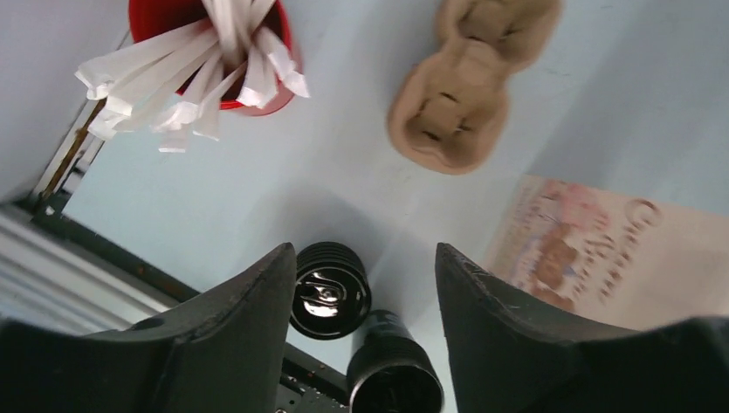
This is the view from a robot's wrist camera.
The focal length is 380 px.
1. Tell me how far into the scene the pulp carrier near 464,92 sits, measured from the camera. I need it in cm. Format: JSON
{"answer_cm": 38.1}
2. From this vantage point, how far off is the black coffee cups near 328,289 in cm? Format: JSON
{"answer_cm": 39.3}
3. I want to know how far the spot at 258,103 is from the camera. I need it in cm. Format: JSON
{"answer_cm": 20.7}
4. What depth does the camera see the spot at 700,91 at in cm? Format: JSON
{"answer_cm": 45.8}
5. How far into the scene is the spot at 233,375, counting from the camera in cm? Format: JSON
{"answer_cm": 8.0}
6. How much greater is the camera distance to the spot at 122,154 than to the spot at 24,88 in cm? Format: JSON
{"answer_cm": 5.5}
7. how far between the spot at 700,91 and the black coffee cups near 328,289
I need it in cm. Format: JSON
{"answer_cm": 51.4}
